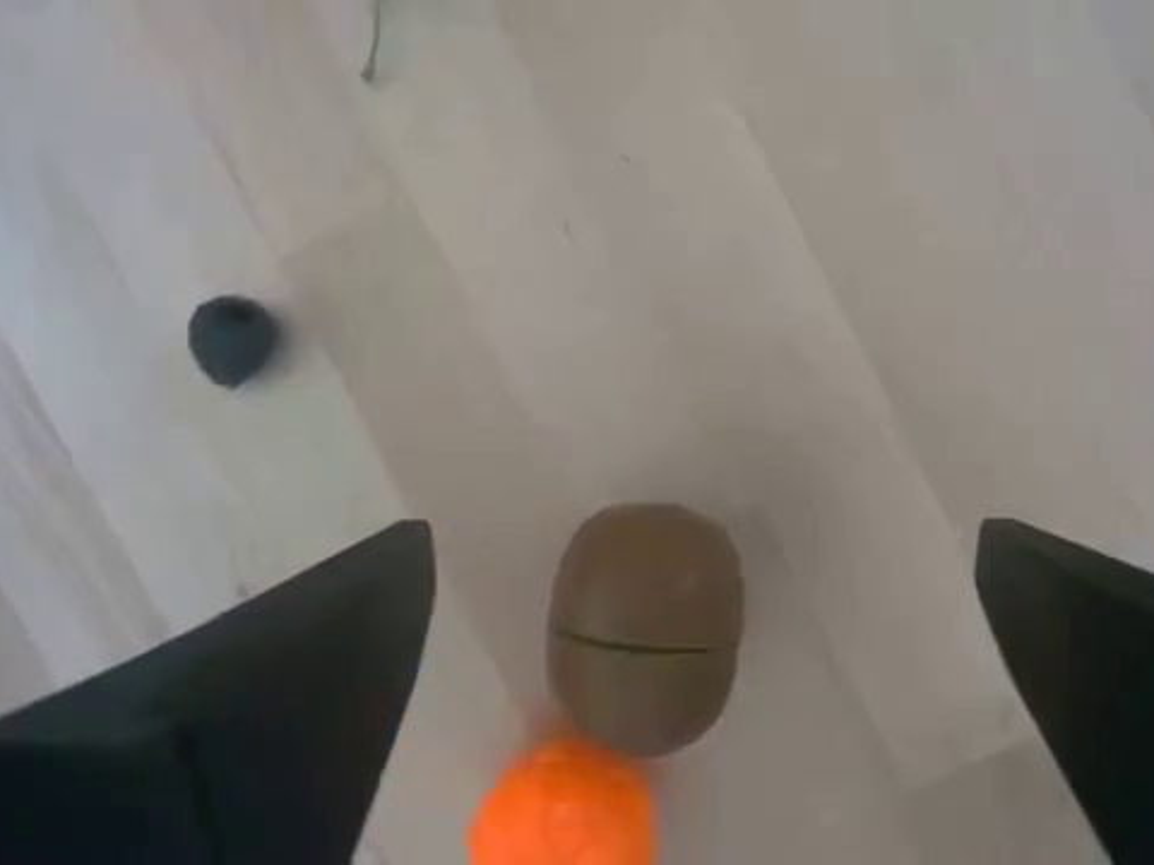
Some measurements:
Q1. How wide is the brown kiwi, so I know how far to open the claw, in centimetres? Digits only.
A1. 4.8

Q2. How far is it from the brown kiwi at [645, 616] over to the orange ball at [566, 813], in centimetres? Digits only.
A2. 6.4

